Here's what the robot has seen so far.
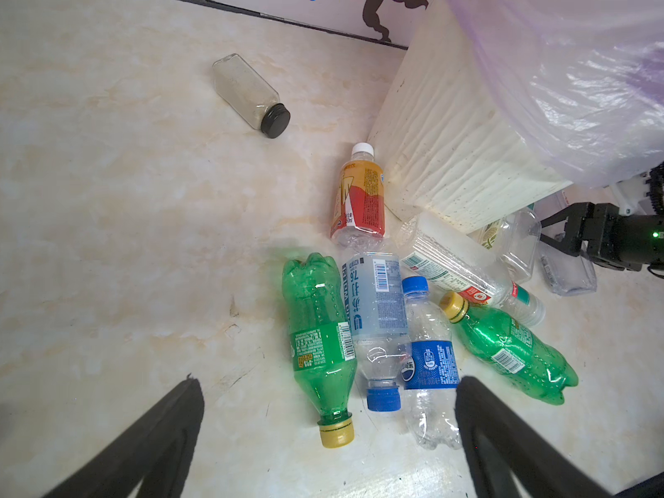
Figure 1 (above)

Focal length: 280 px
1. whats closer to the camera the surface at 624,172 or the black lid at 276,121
surface at 624,172
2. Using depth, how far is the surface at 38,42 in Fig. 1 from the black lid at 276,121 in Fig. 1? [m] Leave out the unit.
0.299
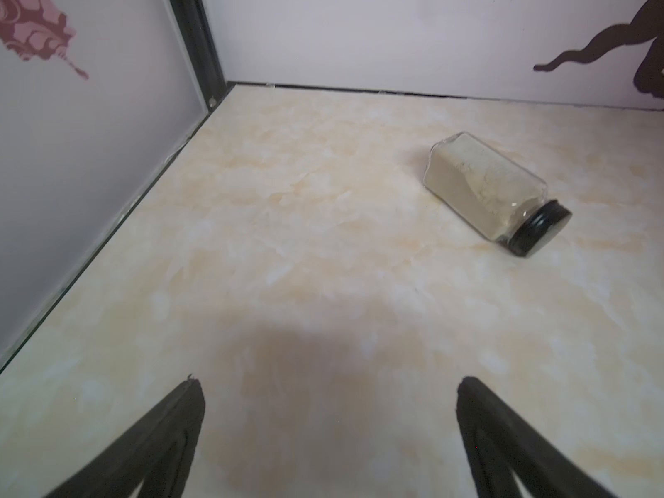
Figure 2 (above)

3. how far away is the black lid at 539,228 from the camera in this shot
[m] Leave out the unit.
0.193
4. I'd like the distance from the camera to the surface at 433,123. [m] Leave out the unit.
0.324
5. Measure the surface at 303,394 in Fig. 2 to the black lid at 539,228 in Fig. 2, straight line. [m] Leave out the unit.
0.185
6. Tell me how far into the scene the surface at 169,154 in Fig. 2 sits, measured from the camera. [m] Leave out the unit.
0.356
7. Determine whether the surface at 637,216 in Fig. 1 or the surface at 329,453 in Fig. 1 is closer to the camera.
surface at 329,453 in Fig. 1
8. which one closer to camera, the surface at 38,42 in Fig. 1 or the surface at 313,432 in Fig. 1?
surface at 313,432 in Fig. 1
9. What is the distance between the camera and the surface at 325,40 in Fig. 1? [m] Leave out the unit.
0.480
